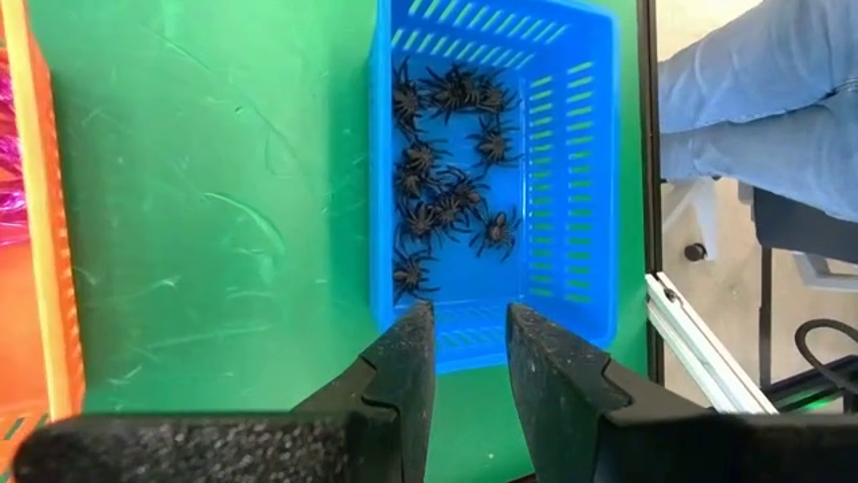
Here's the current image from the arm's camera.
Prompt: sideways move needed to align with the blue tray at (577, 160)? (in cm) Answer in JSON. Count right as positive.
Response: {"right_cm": 6.0}

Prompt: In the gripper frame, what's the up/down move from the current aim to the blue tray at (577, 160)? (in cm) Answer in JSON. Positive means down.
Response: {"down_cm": -2.2}

